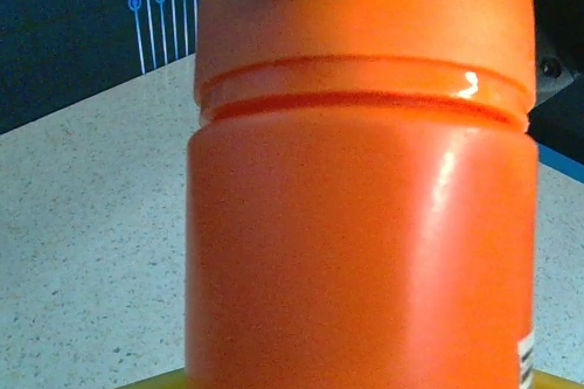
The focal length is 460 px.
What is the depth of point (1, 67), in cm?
40.5
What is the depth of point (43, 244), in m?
0.361
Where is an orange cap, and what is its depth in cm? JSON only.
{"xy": [355, 34], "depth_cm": 4.7}
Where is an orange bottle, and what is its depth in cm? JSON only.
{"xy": [363, 154], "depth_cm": 4.6}
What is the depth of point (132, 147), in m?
0.460
